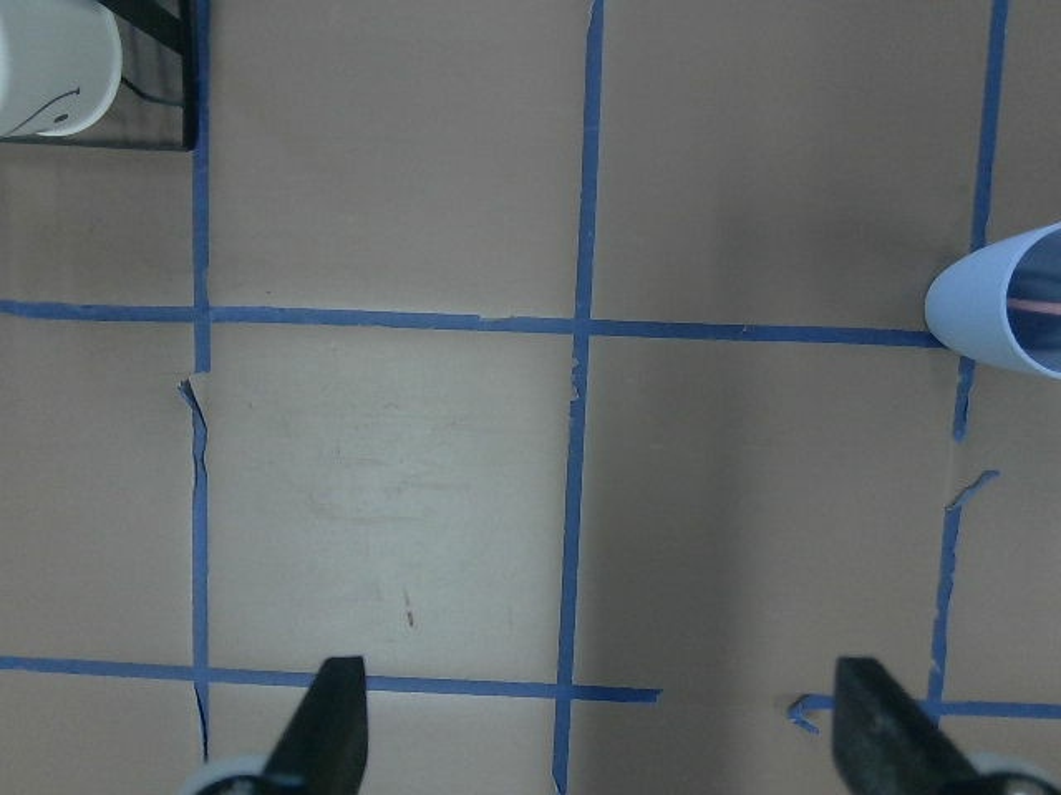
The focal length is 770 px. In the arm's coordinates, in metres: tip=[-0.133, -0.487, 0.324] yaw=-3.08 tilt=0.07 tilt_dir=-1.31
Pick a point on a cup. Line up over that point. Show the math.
Cup: pixel (1003, 307)
Spot straight below the gripper: (566, 467)
Offset right in the picture ≈ 0.215 m
Offset up in the picture ≈ 0.090 m
Picture right, in the arm's axes = (cos(yaw), sin(yaw)) = (cos(-3.08), sin(-3.08)) = (-0.998, -0.062)
Picture up, in the arm's axes = (-sin(yaw), cos(yaw)) = (0.062, -0.998)
Move = offset right × picture right + offset up × picture up = 0.215 × (-0.998, -0.062) + 0.090 × (0.062, -0.998) = (-0.209, -0.103) m
New position = tip + move = (-0.133, -0.487) + (-0.209, -0.103) = (-0.342, -0.590) m
Length of the move = √((-0.209)² + (-0.103)²) = 0.233 m
Already lined up (within 0.02 m)? 0.233 ≥ 0.02, so no
